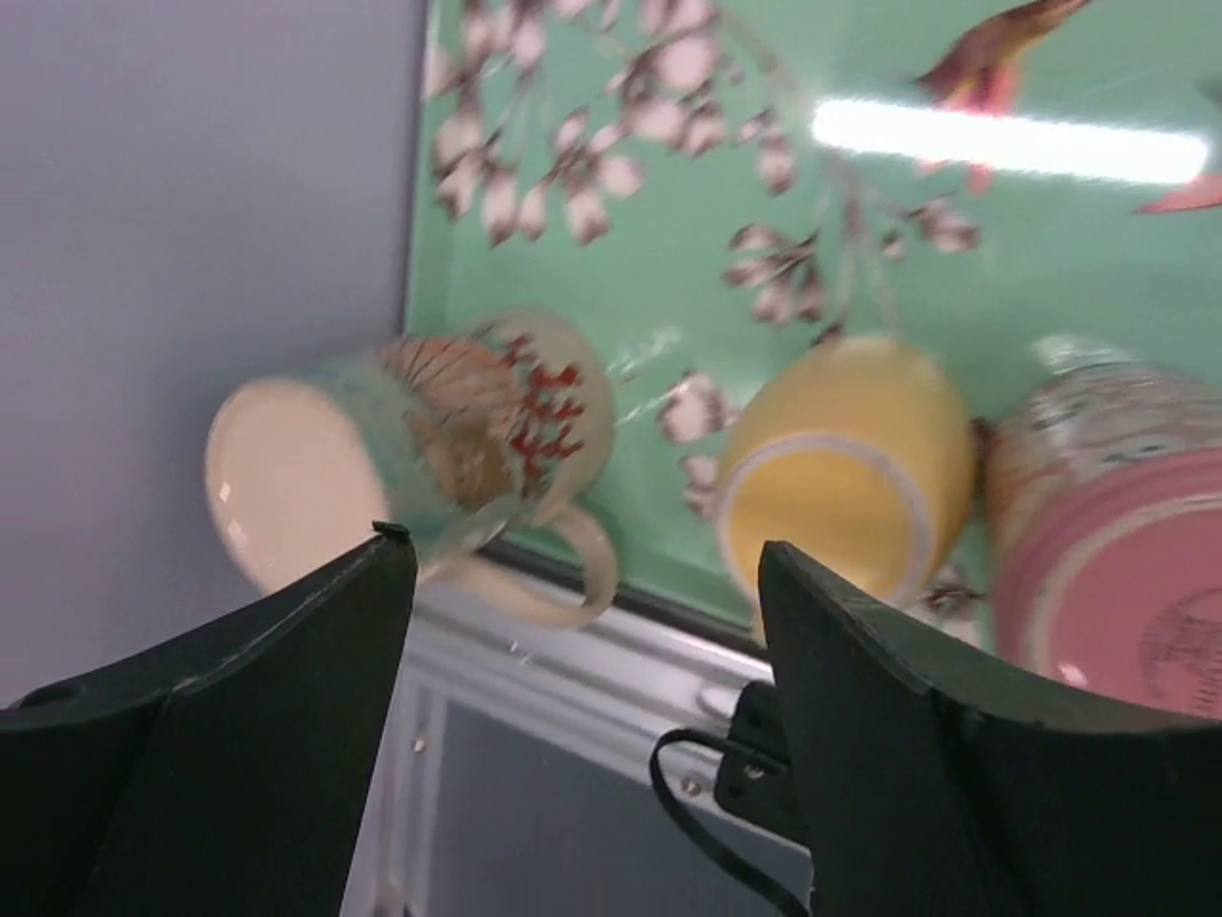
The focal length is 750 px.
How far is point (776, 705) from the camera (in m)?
0.324
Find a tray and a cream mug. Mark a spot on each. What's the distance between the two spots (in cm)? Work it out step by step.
Tray: at (625, 153), depth ≈ 29.4 cm
Cream mug: at (468, 434), depth ≈ 24.2 cm
Gap in the image plane ≈ 12.4 cm
Depth gap = 29.4 - 24.2 = 5.2 cm
Straight-line distance = √(gap in the image plane² + depth gap²) = √(12.4² + 5.2²) = 13.4 cm
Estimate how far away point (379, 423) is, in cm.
21.7
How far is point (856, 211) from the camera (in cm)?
26.6
